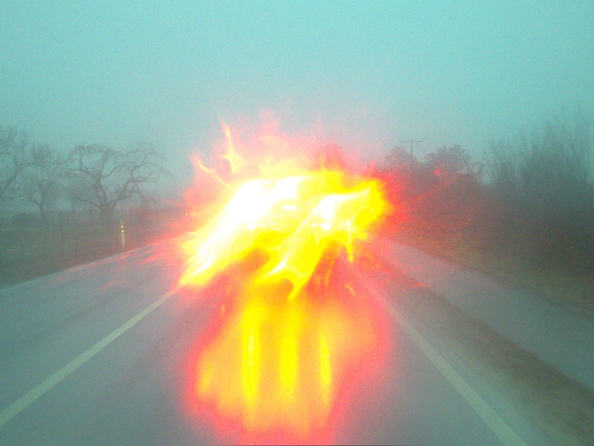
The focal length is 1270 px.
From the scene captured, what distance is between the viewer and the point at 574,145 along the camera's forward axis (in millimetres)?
29512

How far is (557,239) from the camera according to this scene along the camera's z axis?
3067 centimetres

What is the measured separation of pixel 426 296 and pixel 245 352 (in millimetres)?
3464

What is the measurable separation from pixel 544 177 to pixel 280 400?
1822cm

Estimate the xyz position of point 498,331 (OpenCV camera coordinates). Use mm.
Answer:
(2591, 1388, 16378)

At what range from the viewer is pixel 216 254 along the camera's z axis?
2167cm

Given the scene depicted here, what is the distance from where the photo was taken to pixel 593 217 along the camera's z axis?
91.3 feet

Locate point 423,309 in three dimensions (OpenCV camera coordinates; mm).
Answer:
(1942, 1310, 19526)

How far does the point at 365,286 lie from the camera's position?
21.9 m

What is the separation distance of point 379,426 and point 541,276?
2137cm

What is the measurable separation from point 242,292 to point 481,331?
6327 millimetres

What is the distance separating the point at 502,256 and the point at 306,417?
15789mm

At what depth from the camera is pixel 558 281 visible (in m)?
27.6

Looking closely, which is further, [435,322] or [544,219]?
[544,219]

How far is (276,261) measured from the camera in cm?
2185

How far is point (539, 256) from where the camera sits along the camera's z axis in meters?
31.6

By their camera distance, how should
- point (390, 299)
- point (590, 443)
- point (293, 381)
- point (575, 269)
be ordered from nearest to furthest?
point (590, 443)
point (390, 299)
point (293, 381)
point (575, 269)

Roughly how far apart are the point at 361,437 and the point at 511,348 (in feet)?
21.6

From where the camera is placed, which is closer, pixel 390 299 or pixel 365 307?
pixel 390 299

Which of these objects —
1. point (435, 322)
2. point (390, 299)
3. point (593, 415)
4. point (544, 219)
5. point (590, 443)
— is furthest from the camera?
point (544, 219)

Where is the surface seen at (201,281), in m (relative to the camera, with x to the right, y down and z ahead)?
(-1.89, 1.14, 25.09)

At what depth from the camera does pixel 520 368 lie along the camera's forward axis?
40.8 feet

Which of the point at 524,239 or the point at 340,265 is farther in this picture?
the point at 524,239
